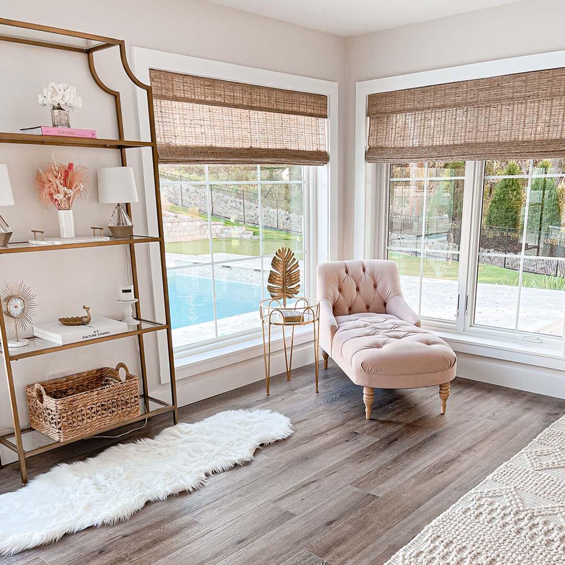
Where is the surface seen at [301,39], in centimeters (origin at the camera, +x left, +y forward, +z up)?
(-14, 392, 178)

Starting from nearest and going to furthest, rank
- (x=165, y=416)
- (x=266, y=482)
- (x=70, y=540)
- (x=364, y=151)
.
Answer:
(x=70, y=540) < (x=266, y=482) < (x=165, y=416) < (x=364, y=151)

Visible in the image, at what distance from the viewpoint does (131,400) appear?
2.94 m

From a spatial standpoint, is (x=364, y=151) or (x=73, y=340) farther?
(x=364, y=151)

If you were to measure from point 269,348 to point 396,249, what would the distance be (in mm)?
1419

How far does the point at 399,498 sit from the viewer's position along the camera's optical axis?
241cm

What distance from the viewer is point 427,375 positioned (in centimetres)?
315

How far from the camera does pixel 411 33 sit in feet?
12.7

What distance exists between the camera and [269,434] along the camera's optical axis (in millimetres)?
2979

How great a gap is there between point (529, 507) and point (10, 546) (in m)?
2.15

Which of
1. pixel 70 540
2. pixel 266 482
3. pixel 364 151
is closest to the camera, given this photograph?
pixel 70 540

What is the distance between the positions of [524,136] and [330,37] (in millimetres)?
1671

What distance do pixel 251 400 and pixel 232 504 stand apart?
116 cm

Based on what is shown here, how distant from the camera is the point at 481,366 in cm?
385

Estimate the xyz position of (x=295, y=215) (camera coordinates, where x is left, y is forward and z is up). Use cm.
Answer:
(-10, 426, 54)

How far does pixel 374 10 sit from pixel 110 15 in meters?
1.71

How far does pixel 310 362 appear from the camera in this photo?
4320 millimetres

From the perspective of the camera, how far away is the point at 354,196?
438 cm

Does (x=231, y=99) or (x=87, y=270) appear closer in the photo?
(x=87, y=270)

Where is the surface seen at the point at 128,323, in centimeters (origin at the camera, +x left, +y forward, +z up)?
(85, 297, -23)

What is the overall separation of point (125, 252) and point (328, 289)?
4.90ft

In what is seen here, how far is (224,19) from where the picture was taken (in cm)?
341

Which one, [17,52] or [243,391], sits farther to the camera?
[243,391]
